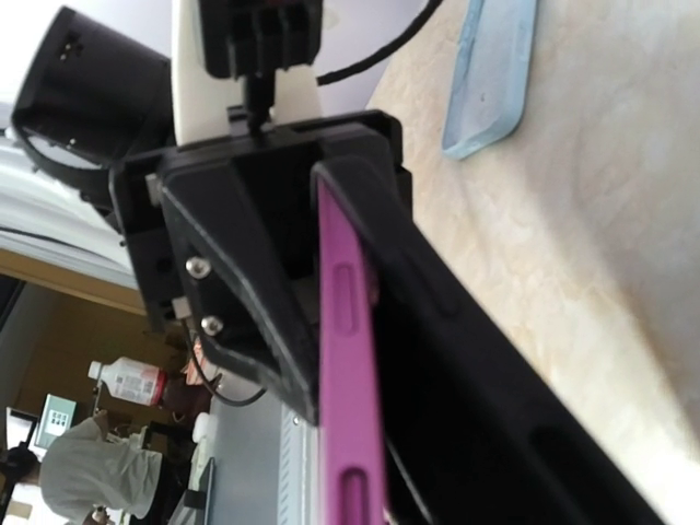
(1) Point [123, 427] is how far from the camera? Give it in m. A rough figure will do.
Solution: I'd say 3.12 m.
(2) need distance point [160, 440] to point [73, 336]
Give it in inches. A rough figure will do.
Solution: Around 104 in, point to point.
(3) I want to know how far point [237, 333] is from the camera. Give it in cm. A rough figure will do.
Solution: Roughly 17 cm from the viewpoint.
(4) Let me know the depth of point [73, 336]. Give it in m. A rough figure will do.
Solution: I'd estimate 5.42 m.
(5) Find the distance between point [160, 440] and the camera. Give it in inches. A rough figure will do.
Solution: That's 132 in.
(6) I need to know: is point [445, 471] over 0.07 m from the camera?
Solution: yes
